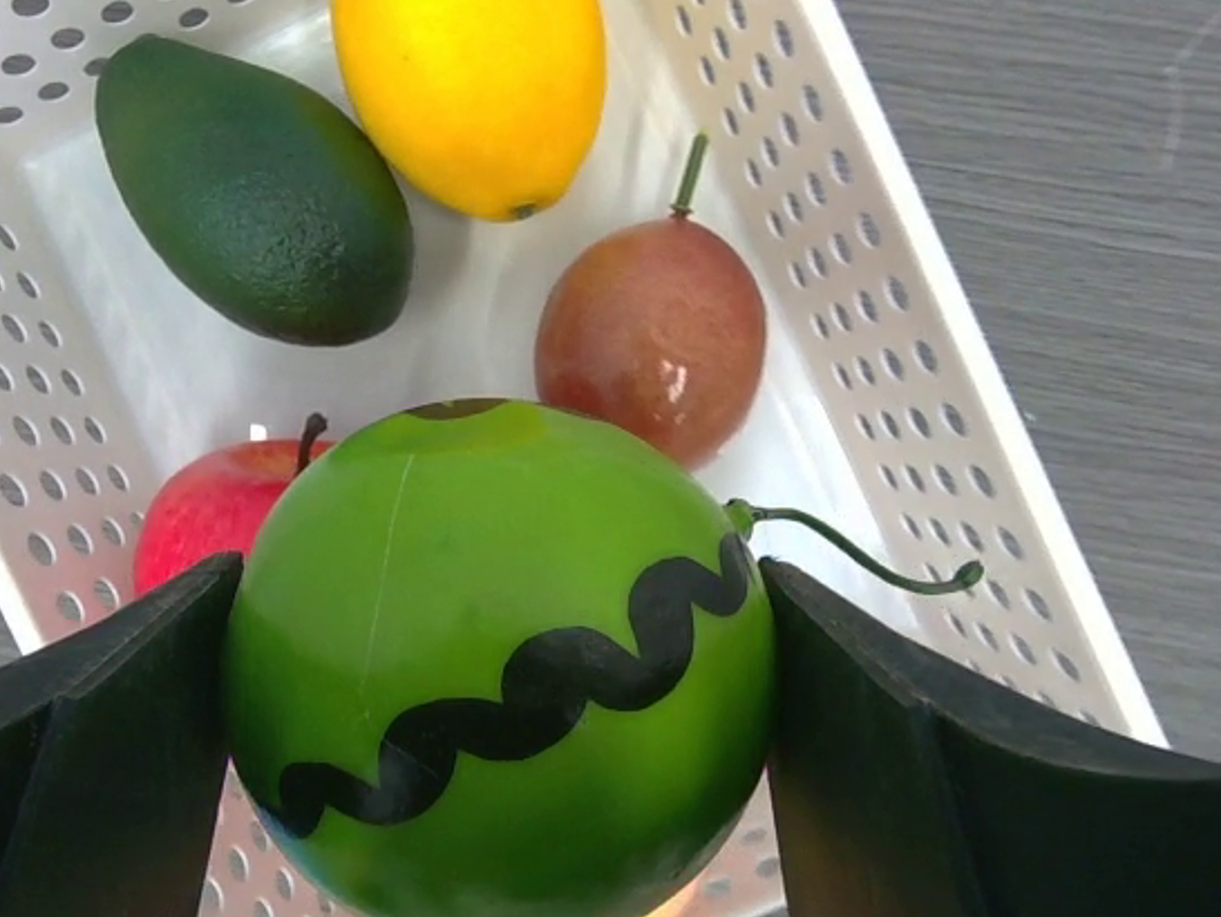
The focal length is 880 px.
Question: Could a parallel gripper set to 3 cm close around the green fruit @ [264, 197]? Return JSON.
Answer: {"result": false}

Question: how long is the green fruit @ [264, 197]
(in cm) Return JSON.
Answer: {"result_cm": 9.7}

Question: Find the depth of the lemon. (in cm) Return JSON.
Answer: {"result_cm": 19.5}

